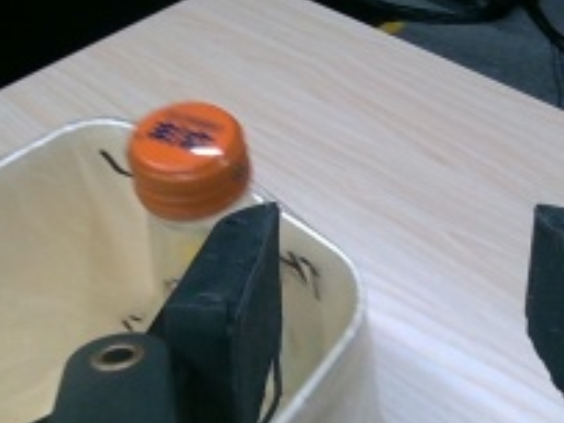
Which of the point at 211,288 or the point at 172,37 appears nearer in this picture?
the point at 211,288

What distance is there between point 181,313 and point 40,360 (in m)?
0.261

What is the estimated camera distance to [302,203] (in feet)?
1.370

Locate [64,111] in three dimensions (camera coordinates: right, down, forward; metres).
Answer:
(-0.173, -0.081, 0.509)

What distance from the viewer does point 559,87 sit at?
1475mm

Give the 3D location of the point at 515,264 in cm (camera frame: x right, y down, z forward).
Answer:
(14.9, 3.3, 36.8)

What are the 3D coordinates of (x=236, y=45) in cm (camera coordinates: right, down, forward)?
(-4.0, -15.2, 55.8)

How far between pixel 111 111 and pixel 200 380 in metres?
0.460

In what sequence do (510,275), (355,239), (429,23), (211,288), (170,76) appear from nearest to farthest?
(211,288) < (510,275) < (355,239) < (170,76) < (429,23)

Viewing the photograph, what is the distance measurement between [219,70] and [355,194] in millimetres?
192

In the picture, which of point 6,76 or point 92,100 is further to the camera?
point 6,76

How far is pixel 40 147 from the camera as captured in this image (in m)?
0.254

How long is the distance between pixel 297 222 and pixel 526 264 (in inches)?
8.45

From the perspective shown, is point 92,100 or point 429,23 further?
point 429,23

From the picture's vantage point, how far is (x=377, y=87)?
50.2 cm

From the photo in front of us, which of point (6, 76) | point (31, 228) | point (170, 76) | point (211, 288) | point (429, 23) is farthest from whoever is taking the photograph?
point (429, 23)

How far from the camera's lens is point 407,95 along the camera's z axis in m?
0.492

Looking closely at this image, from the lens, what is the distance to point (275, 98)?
1.642ft

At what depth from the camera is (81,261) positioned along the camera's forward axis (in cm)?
29.7

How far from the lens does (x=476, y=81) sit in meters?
0.497

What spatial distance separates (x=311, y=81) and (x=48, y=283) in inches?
11.68

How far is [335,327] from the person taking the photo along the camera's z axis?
217 mm
